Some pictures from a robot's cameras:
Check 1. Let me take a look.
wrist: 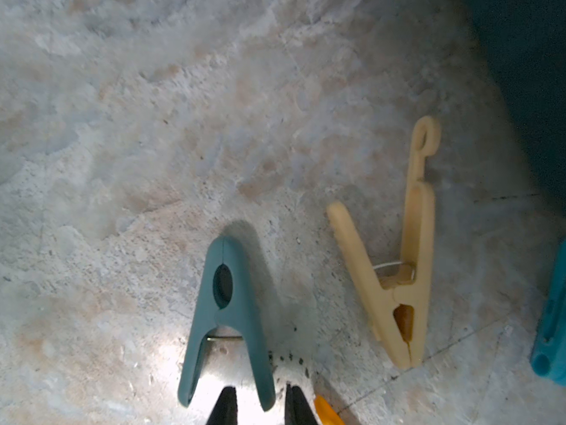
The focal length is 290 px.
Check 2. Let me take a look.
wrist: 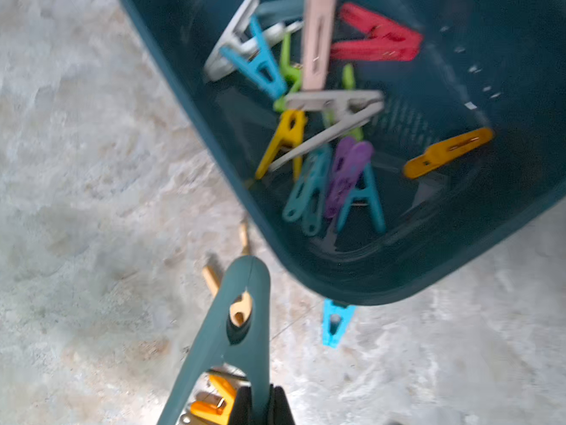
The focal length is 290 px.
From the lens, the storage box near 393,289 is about thirteen centimetres away.
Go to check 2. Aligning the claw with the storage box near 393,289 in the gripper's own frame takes six centimetres to the right and one centimetre up.
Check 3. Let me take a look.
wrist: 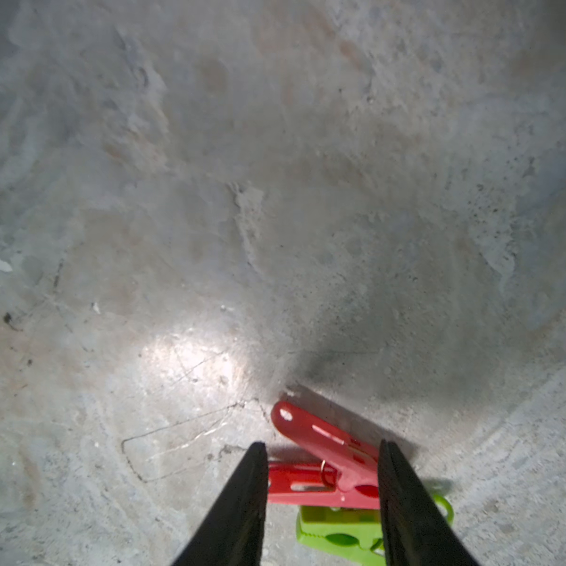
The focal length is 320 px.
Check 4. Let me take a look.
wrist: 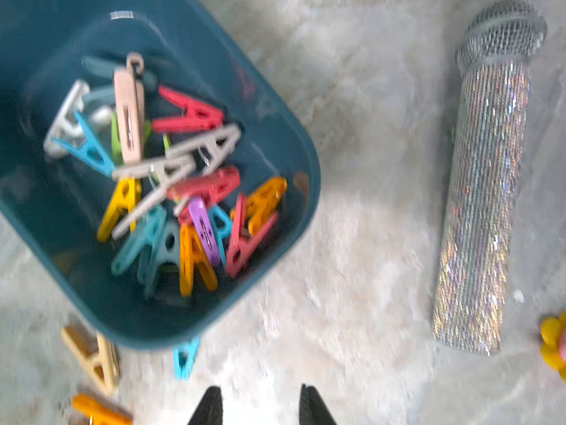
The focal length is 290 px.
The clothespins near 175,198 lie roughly fifteen centimetres from the fingertips.
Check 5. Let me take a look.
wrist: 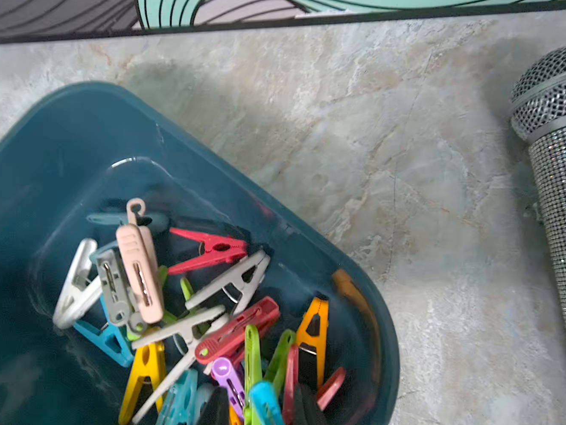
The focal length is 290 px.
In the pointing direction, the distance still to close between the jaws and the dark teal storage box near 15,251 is twelve centimetres.
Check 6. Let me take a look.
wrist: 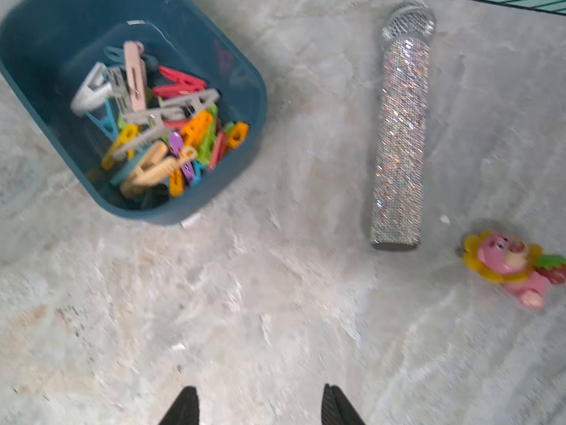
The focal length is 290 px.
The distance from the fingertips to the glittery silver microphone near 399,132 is twenty-five centimetres.
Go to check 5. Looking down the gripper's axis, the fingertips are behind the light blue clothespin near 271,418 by three centimetres.
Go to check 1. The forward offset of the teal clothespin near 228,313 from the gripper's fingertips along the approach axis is two centimetres.
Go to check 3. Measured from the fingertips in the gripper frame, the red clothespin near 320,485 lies zero centimetres to the right, two centimetres down and one centimetre forward.
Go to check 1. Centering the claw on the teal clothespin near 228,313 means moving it one centimetre to the left and two centimetres up.
